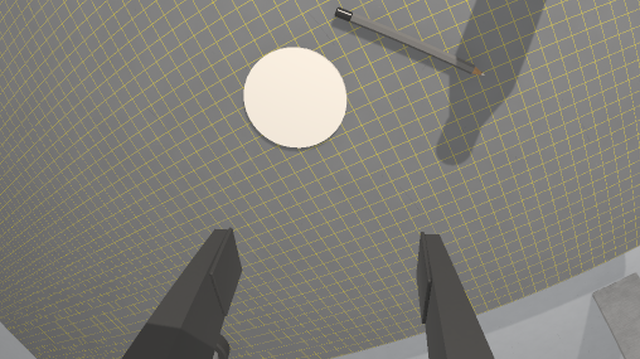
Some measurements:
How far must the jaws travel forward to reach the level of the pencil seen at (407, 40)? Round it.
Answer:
Close to 27 cm.
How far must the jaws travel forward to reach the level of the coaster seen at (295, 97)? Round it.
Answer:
Close to 27 cm.
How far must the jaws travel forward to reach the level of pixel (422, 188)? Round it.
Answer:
Close to 27 cm.
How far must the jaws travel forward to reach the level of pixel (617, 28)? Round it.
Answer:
Close to 28 cm.
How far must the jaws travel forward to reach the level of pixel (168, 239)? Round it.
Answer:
Close to 27 cm.
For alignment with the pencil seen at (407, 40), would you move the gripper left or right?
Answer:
Right, as far as I can tell.
